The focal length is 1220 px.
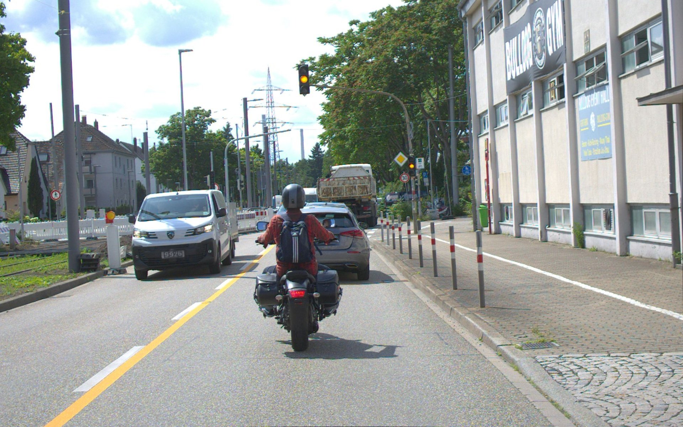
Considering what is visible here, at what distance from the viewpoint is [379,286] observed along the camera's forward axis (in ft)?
70.7

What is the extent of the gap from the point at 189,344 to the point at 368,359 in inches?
92.6

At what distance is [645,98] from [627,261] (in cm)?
300

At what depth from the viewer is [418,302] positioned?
18.1m

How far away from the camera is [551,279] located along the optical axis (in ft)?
63.8

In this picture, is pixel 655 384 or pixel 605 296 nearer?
pixel 655 384

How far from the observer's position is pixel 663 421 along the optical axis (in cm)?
789

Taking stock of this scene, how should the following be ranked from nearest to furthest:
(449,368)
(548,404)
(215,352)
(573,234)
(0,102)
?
1. (548,404)
2. (449,368)
3. (215,352)
4. (573,234)
5. (0,102)

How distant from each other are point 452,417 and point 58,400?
311cm

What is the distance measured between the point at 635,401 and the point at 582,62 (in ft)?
65.6

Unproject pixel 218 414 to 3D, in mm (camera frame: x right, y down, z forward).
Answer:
(-851, 1439, 8624)

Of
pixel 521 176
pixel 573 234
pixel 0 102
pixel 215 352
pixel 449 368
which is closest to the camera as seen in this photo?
pixel 449 368

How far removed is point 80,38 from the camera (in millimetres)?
29778

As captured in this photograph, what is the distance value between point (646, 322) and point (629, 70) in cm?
1183

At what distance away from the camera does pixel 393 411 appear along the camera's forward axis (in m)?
8.73

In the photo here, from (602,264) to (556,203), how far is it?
10412 mm

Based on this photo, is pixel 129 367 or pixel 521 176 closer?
pixel 129 367

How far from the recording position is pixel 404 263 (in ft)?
91.5

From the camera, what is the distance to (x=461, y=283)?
20047mm

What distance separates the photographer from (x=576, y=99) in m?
32.4

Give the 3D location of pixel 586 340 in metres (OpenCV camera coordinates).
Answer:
(2.37, 1.25, 11.69)

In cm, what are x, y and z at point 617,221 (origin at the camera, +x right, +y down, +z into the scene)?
(583, 26, 2553)

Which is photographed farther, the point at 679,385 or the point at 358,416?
the point at 679,385
